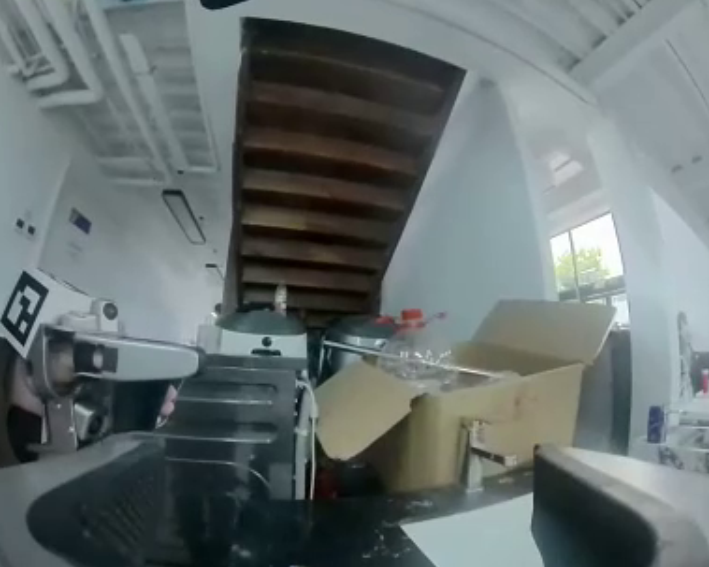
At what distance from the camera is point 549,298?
3.612ft

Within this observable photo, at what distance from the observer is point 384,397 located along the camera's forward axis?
659 mm

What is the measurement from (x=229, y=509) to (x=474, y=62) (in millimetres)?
2088

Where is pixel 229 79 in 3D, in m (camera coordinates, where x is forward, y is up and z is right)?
(1.375, 1.206, -0.703)

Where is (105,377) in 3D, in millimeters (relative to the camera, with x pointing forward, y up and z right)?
(160, -68, -188)

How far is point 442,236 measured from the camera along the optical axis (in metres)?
1.856

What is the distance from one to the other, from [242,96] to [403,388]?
1668 mm

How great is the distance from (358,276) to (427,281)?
2.552 ft

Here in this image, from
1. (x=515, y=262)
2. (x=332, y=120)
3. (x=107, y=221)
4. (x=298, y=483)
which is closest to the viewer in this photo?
(x=298, y=483)

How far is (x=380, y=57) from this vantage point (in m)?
1.456

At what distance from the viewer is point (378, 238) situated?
223.2cm

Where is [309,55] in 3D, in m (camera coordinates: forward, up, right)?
(1.322, 1.257, -0.224)

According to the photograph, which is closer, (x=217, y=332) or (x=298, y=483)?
(x=298, y=483)

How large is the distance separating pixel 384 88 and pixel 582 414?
189.2cm

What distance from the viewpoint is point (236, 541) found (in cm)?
30.7

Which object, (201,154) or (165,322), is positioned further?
(165,322)

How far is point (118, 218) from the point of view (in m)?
2.201

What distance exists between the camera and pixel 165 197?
2.297 m

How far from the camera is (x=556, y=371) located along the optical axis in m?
0.685

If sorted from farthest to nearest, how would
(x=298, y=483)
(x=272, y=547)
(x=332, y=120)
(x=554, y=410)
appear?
(x=332, y=120) > (x=554, y=410) > (x=298, y=483) > (x=272, y=547)

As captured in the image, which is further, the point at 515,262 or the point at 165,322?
the point at 165,322

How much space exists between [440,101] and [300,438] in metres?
1.985

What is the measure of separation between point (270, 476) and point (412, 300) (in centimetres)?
172.4
